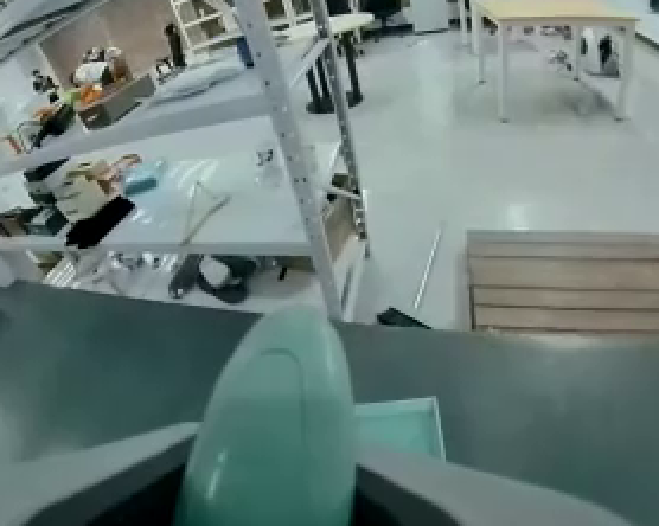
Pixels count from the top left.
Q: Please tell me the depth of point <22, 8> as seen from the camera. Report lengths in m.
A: 0.550 m
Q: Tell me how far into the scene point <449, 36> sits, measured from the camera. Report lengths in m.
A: 4.417 m
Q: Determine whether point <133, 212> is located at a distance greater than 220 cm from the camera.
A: no
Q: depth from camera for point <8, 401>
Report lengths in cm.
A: 102.9 cm
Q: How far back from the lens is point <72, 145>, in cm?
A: 85.1 cm
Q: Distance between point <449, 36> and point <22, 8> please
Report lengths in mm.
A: 5169 mm
